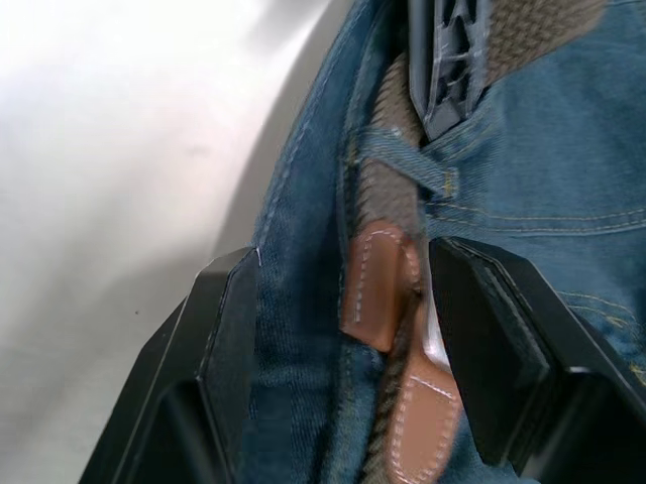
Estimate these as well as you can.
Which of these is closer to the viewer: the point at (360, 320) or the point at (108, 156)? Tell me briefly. It looks like the point at (360, 320) is nearer.
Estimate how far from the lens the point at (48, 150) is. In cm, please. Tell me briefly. That's 13.3 cm.
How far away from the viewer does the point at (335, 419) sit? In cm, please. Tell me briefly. It's about 10.2 cm away.
